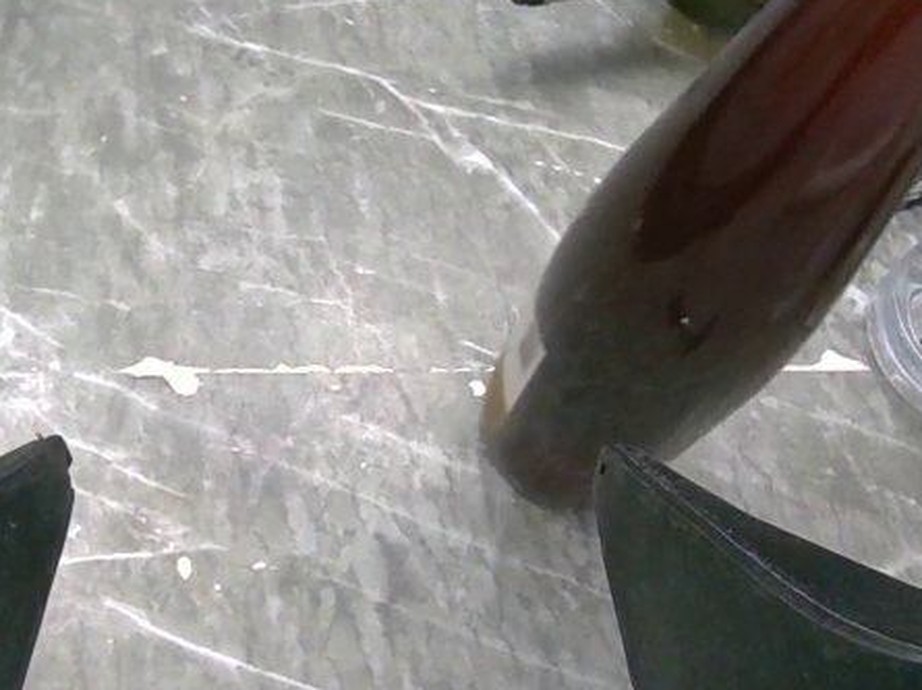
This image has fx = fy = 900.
Suppose the lens faces north horizontally: is the bottle seen at 722,235 more to the west or east of the image centre? east
From which side should air be blown at the bottle seen at 722,235 to move it away from the photo's middle, left or right? left
